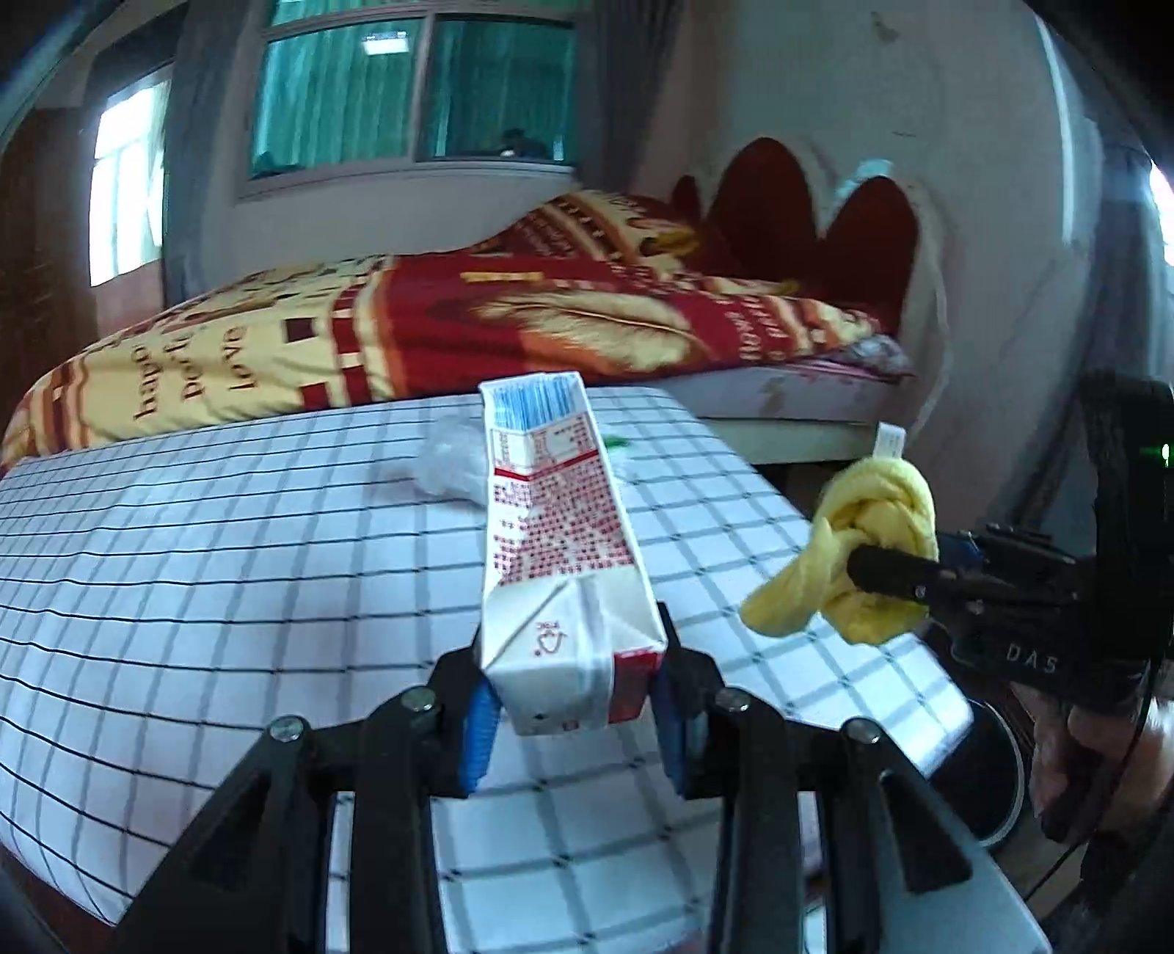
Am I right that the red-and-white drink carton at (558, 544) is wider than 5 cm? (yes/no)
No
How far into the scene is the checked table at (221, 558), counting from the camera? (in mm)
About 261 mm.
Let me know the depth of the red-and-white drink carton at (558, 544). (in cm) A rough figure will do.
I'd estimate 10 cm.
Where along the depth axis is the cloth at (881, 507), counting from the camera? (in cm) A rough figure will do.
Estimated at 15 cm.
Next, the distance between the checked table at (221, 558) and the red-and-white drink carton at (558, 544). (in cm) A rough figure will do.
Best guess: 31 cm.
